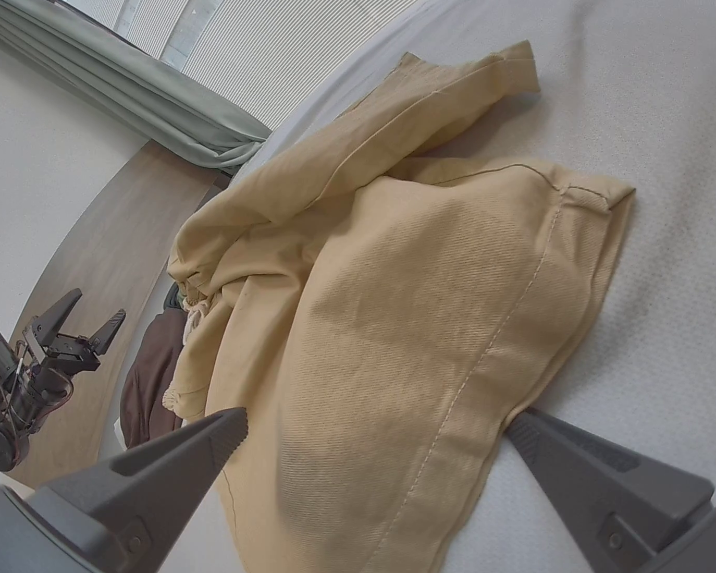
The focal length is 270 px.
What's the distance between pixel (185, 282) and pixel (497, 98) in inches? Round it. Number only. 14
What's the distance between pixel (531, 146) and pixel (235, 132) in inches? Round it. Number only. 52
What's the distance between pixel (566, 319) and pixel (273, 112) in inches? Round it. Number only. 55
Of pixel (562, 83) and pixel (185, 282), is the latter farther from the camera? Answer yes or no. yes
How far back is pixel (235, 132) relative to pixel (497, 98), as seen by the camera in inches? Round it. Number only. 38
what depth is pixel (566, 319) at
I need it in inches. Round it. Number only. 2
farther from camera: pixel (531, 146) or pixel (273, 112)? pixel (273, 112)
